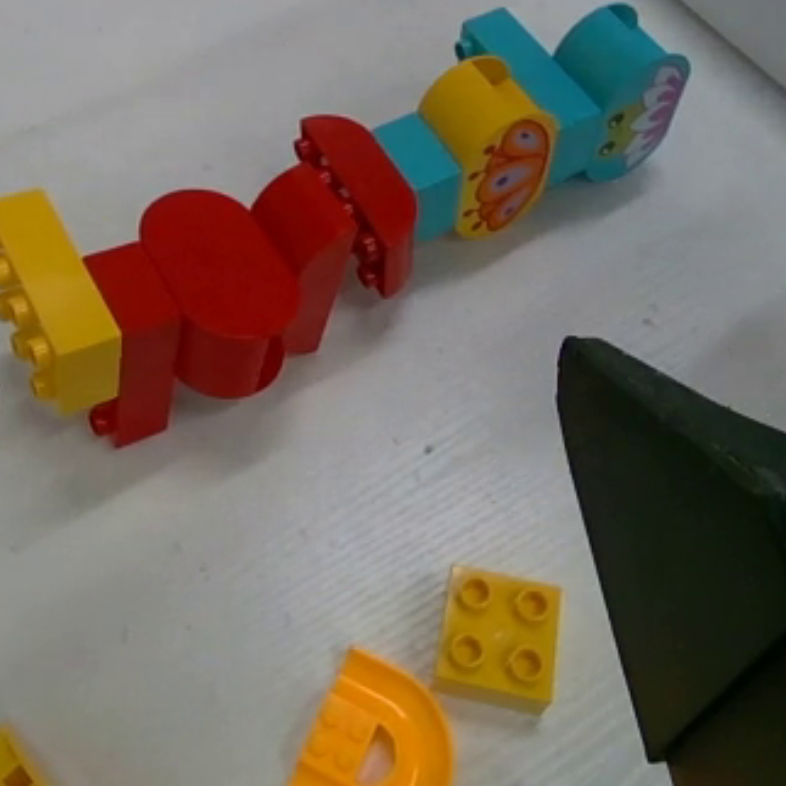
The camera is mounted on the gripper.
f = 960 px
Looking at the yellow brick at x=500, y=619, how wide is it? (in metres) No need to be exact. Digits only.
0.03
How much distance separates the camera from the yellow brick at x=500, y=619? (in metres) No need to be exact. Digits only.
0.26
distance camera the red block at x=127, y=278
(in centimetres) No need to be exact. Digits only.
28
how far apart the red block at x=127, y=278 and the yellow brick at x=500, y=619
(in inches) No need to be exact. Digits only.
6
